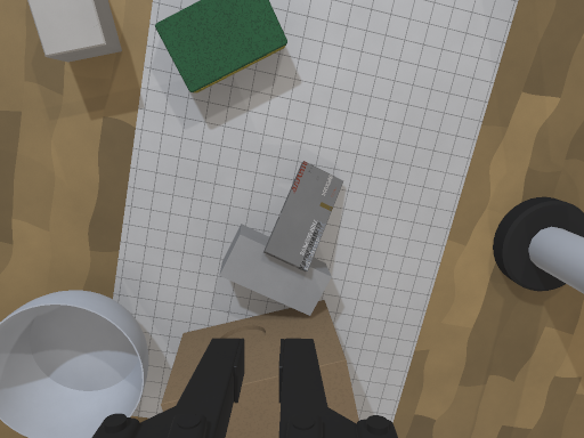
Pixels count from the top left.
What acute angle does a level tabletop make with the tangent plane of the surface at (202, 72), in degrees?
0°.
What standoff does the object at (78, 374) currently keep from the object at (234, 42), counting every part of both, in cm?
19cm.
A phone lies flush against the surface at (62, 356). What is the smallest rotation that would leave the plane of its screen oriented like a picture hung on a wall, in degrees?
90°.
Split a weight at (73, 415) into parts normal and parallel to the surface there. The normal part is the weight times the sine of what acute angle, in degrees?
15°.
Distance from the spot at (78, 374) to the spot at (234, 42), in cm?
34cm.
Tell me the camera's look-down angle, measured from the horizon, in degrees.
75°.
